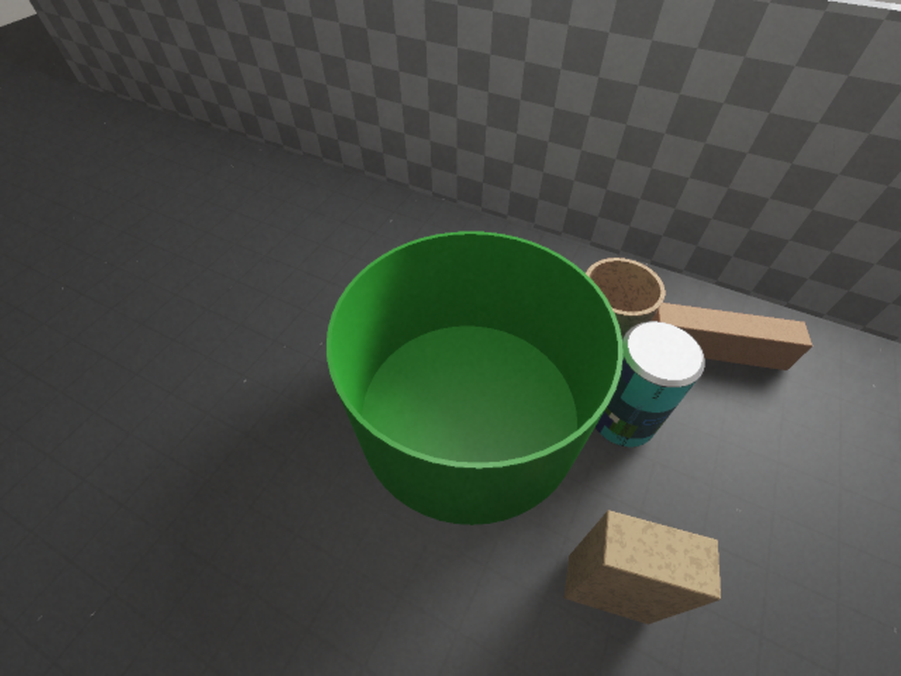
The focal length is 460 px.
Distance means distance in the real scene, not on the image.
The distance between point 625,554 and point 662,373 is 147 mm.
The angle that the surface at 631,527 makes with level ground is 0 degrees.
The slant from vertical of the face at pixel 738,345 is 0 degrees.
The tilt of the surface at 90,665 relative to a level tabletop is 0 degrees.
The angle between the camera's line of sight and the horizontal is 53 degrees.
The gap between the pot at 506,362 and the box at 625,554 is 46 mm.
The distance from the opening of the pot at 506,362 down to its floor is 137 mm.
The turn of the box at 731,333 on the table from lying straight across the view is 11 degrees.
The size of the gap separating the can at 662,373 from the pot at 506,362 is 8 mm.
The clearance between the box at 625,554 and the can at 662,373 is 113 mm.
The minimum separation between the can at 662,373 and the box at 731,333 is 66 mm.
